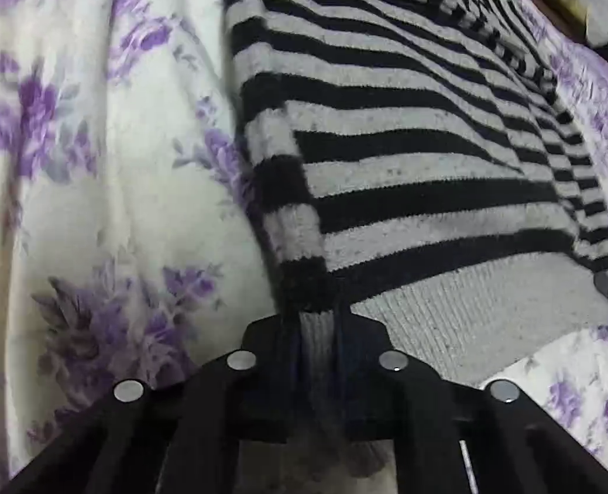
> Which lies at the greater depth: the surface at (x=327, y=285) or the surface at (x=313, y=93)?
surface at (x=313, y=93)
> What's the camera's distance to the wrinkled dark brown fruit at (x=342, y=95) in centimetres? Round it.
no wrinkled dark brown fruit visible
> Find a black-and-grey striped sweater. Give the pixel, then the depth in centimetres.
(x=404, y=148), 16 cm
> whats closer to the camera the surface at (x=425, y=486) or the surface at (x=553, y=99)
surface at (x=425, y=486)
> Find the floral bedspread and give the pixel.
(x=24, y=113)
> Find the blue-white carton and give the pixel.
not in frame
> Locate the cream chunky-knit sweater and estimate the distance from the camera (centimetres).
cream chunky-knit sweater not found
